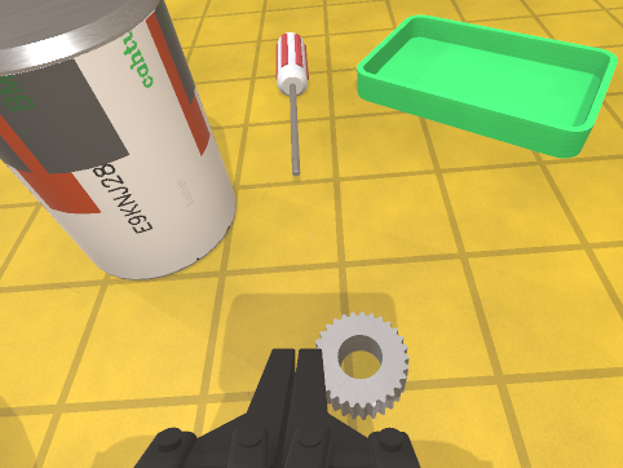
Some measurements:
Out of the screwdriver seen at 292,82 and the gear seen at 375,344, which one is the farther away? Answer in JSON. Answer: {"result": "screwdriver"}
What is the depth separation between the can seen at 88,109 and the spot at 359,170, the farther of the two (cm)? Answer in JSON. Answer: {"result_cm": 9.9}
How far back from the lens is the tray seen at 493,80 (cm)? Answer in JSON. Answer: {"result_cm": 25.7}
Camera-to-spot at 60,261 range (cm)? Answer in JSON. Answer: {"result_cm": 20.9}
